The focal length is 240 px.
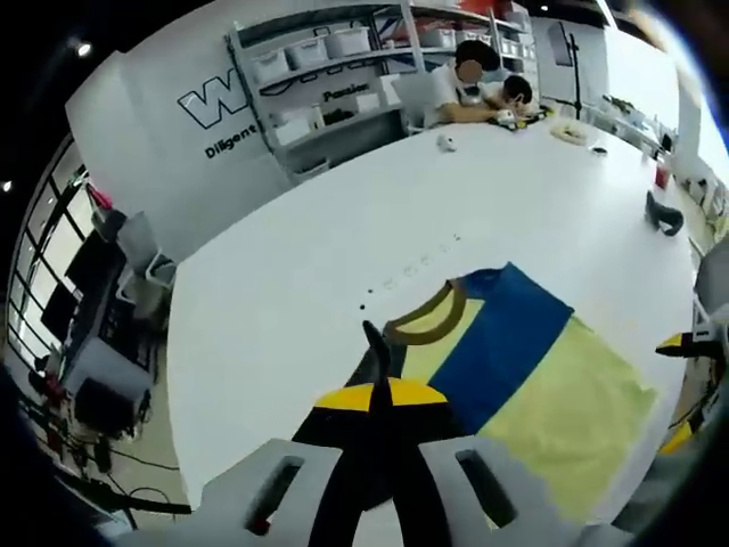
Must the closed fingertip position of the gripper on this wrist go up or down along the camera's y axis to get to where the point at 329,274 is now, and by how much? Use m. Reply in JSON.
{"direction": "up", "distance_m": 0.049}

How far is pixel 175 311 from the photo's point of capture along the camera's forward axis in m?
0.518

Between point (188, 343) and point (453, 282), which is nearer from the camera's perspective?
point (453, 282)

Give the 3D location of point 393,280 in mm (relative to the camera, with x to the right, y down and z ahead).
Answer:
(40, 13, 417)

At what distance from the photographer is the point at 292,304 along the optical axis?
436 millimetres

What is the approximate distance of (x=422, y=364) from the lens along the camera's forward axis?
0.305 metres

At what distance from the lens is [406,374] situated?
300mm

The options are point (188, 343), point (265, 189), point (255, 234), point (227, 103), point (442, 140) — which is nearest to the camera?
point (188, 343)

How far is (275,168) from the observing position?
211.5 centimetres

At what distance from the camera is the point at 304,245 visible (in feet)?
1.797

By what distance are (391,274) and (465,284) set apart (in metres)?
0.132

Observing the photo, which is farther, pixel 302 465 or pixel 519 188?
pixel 519 188

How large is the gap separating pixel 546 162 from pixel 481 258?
21.86 inches

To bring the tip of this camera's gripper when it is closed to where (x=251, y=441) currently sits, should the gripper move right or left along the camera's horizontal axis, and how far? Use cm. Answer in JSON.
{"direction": "left", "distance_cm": 17.9}

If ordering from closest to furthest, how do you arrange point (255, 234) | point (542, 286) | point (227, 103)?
point (542, 286)
point (255, 234)
point (227, 103)

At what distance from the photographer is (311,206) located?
26.29 inches

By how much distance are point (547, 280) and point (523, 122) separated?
0.888 metres

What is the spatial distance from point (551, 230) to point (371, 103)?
2.068 meters

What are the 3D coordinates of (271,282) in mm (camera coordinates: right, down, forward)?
(-213, 18, 493)

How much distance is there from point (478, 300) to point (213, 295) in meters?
0.588

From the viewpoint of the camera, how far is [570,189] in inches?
18.63

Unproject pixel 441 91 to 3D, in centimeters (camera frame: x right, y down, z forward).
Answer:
(38.4, -97.9, 99.0)

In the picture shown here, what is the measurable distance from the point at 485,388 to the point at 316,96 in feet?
8.774

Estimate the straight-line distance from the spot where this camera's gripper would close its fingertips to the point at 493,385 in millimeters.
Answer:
227

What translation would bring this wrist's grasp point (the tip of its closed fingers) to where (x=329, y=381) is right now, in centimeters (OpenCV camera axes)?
(-5.6, 10.4, 19.6)

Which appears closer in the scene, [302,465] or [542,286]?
[302,465]

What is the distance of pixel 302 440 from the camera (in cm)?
6.2
